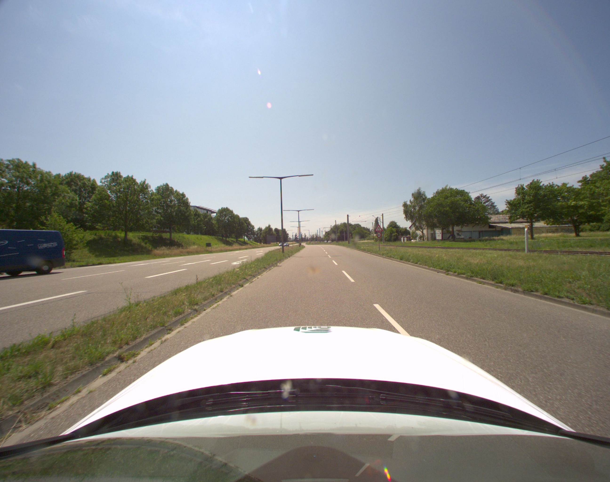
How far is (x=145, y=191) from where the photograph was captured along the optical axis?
32798 mm

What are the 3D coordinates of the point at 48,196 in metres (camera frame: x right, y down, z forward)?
(-30.61, -4.98, 26.83)

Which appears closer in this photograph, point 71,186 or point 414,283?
point 414,283

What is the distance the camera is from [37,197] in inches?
998

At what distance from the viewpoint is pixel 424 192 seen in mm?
52228

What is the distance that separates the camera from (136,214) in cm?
3401

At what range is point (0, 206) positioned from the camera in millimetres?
23433

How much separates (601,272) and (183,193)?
163 ft

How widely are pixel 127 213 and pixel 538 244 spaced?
5171 cm

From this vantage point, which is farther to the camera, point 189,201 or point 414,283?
point 189,201

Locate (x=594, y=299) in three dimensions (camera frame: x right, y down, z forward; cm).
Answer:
(579, 120, 463)

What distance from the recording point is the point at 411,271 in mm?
10308

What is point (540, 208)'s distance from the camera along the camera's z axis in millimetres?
36759

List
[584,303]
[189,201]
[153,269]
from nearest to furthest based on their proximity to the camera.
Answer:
[584,303], [153,269], [189,201]

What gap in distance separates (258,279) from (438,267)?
788 cm

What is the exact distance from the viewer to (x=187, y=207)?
4349 cm

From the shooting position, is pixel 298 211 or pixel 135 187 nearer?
pixel 135 187

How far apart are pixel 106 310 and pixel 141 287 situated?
3.08m

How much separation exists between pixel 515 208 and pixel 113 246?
62227mm

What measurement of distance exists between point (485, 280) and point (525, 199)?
45.3 meters

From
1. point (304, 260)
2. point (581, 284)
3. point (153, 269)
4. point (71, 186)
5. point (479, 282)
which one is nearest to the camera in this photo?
point (581, 284)

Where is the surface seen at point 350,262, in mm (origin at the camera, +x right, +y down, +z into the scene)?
(2722, 1476, 15254)

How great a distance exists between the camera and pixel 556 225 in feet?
198
